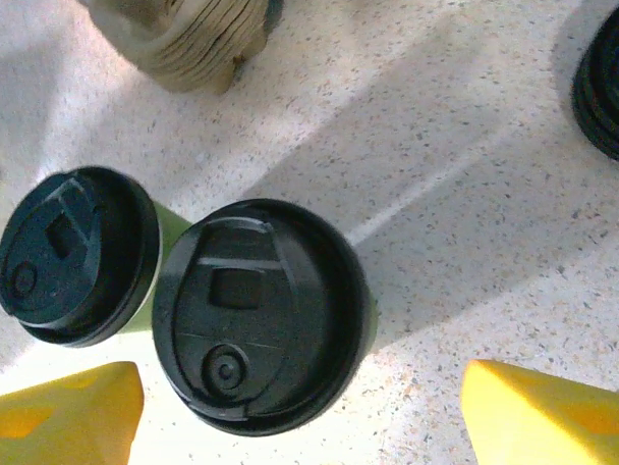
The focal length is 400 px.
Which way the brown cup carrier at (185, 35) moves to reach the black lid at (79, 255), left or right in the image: left.
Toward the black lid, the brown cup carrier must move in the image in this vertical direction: down.
